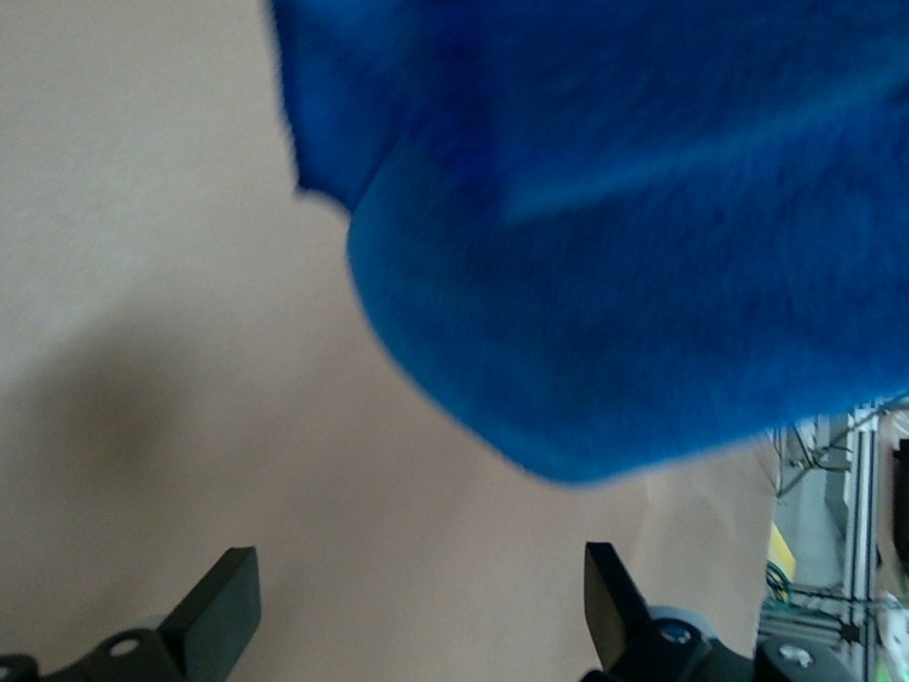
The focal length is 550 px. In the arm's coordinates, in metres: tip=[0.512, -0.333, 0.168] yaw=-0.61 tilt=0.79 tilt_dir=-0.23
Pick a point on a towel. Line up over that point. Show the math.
Towel: pixel (625, 228)
Going straight down, the gripper lands at: (214, 512)
Offset right in the picture ≈ 0.008 m
Offset up in the picture ≈ 0.083 m
Picture right, in the arm's axes = (cos(yaw), sin(yaw)) = (cos(-0.61), sin(-0.61)) = (0.820, -0.573)
Picture up, in the arm's axes = (-sin(yaw), cos(yaw)) = (0.573, 0.820)
Move = offset right × picture right + offset up × picture up = 0.008 × (0.820, -0.573) + 0.083 × (0.573, 0.820) = (0.054, 0.063) m
Goal = tip + move = (0.512, -0.333) + (0.054, 0.063) = (0.566, -0.270) m
Distance to move = √(0.054² + 0.063²) = 0.083 m
Already lined up (within 0.02 m)? 0.083 ≥ 0.02, so no
